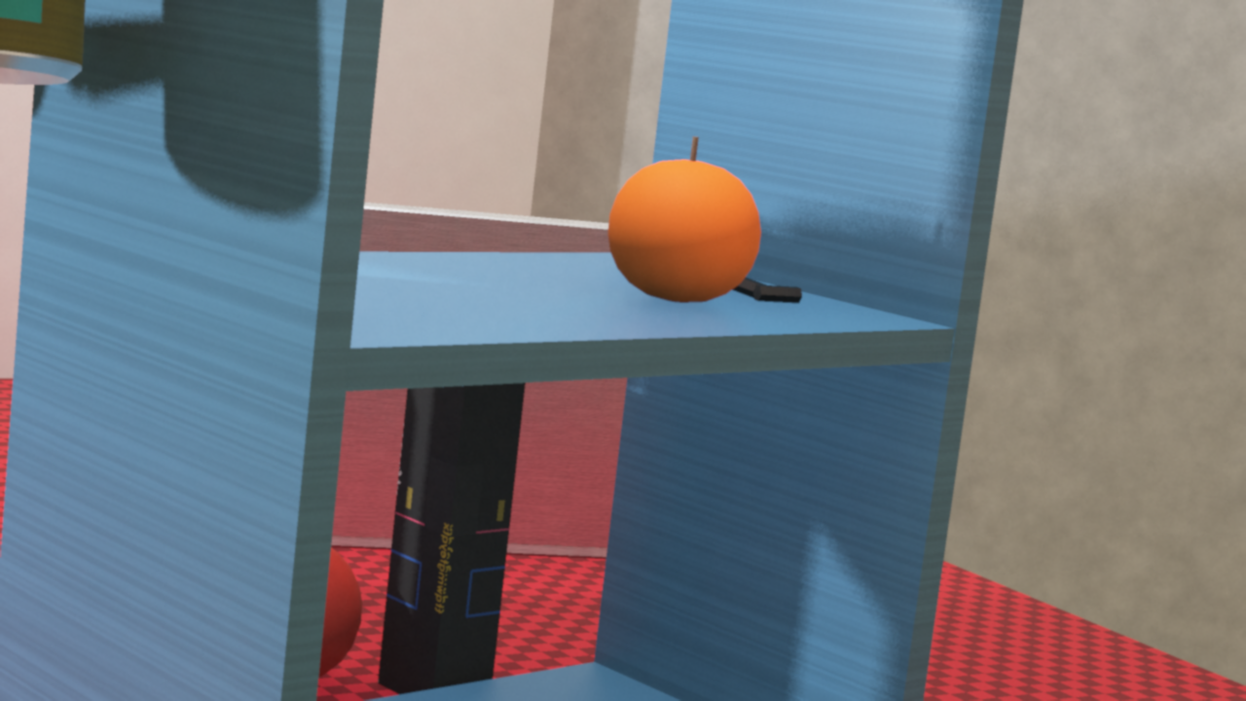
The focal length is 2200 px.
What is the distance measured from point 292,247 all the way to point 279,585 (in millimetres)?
112

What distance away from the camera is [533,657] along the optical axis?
1149 millimetres

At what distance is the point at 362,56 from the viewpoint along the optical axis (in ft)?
2.290

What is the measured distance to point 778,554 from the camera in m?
1.012

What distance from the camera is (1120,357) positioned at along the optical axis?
3512mm

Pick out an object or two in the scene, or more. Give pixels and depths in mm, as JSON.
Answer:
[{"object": "box", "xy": [450, 535], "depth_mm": 1033}]

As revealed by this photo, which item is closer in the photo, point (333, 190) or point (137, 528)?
point (333, 190)

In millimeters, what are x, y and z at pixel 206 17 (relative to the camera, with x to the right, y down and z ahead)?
(-142, -114, 748)

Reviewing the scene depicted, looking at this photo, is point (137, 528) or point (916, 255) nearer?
point (137, 528)

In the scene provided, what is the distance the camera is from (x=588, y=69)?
3577mm

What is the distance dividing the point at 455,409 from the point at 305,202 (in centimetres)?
32.8

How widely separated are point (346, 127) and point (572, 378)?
0.458ft

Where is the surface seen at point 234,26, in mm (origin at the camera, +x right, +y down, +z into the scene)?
(-130, -108, 736)

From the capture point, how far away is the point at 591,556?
1.360 metres

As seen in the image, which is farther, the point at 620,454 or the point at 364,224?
the point at 364,224

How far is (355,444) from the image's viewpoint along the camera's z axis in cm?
128.9

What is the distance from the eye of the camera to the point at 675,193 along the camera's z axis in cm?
88.6

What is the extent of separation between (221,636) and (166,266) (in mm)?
131
